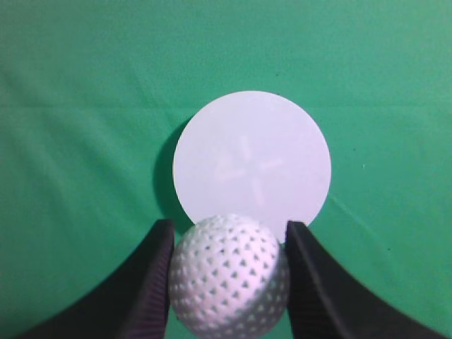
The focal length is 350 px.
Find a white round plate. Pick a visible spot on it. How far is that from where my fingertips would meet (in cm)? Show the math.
Where the fingertips would meet: at (232, 249), depth ≈ 12.0 cm
White round plate: at (251, 155), depth ≈ 26.5 cm
Forward = object depth - fingertip depth = 26.5 - 12.0 = 14.5 cm
Right of the fingertips ≈ 1.7 cm
Down from the fingertips ≈ -3.3 cm
Distance = sqrt(forward^2 + right^2 + down^2) = sqrt(14.5^2 + 1.7^2 + (-3.3)^2) = 15.0 cm
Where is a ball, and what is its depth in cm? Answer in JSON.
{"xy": [229, 277], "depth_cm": 9.4}
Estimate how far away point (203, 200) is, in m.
0.266
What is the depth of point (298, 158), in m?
0.262
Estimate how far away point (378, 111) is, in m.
0.259
